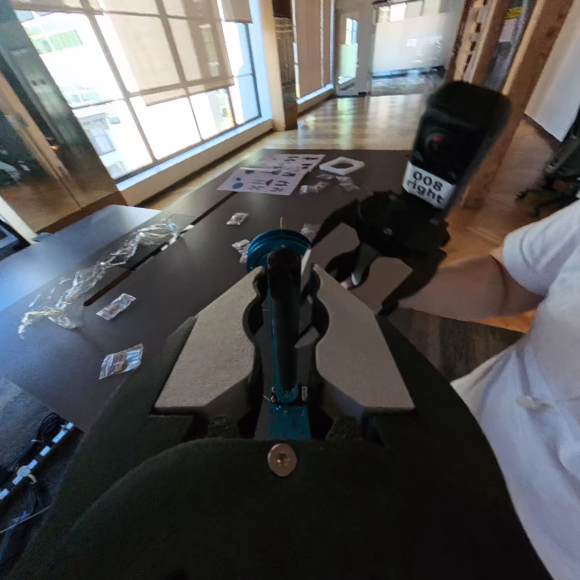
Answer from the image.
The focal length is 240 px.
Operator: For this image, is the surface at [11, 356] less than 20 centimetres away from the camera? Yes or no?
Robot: no
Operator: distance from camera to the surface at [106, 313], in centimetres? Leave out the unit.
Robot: 46.2
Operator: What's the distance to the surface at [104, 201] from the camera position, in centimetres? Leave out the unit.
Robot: 273.4
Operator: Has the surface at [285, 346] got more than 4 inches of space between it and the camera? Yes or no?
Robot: yes
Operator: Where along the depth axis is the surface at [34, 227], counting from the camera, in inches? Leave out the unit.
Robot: 88.8
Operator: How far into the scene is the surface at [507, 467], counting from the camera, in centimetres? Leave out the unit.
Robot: 26.2
